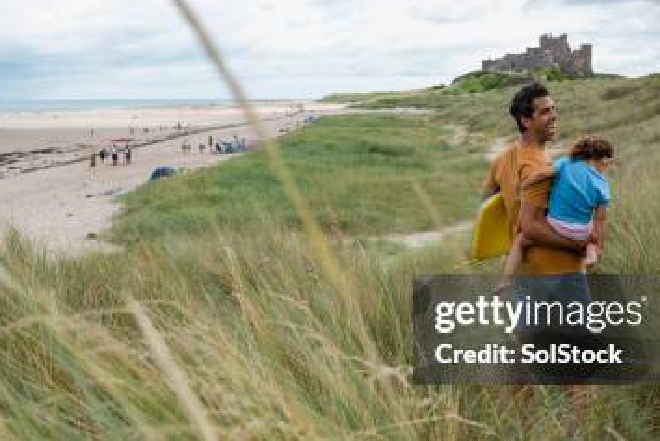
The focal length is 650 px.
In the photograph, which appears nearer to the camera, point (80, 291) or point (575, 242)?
point (575, 242)

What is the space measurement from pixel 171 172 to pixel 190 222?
9435 millimetres

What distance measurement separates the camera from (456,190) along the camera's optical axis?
1597 cm

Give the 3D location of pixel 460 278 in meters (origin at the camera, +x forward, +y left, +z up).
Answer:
(4.81, -0.95, -0.42)

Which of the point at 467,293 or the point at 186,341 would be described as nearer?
the point at 186,341

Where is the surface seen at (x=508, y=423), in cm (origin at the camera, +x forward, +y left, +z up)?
(230, -62, -70)

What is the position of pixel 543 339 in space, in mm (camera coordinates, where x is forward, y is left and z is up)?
(3414, -1098, -610)

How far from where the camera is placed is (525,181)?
3348 millimetres

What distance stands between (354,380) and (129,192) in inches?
682

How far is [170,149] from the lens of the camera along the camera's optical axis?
115ft

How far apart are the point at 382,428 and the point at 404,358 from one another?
1827 millimetres

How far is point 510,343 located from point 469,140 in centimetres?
2672

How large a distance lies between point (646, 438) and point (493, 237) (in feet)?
5.47

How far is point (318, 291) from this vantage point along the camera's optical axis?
4.13 meters

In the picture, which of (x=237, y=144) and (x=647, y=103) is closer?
(x=647, y=103)

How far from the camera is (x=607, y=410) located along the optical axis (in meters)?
2.74

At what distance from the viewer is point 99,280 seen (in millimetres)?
4847

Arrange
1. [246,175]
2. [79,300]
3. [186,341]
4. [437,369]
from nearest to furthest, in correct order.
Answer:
[186,341]
[437,369]
[79,300]
[246,175]

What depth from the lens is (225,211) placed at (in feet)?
45.1

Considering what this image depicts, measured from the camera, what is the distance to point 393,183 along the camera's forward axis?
56.7 feet

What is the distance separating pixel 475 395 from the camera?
8.65ft

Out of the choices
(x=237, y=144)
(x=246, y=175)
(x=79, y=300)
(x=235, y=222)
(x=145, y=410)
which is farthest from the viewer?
(x=237, y=144)

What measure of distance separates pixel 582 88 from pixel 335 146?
2853 cm
